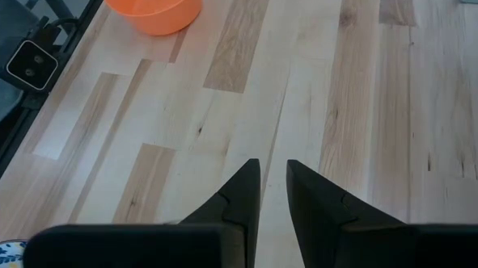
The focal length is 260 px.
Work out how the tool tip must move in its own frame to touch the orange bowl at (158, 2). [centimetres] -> left 12.9 cm, up 8.8 cm, forward 28.8 cm
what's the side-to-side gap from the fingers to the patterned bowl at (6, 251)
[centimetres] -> left 18.7 cm
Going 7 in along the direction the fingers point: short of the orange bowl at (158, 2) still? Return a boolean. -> true
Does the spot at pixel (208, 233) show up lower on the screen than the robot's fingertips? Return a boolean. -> true
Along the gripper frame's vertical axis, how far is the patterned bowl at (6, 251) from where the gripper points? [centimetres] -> down 9.9 cm
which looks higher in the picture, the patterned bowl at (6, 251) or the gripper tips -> the gripper tips
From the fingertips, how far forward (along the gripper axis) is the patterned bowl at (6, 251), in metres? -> 0.050 m
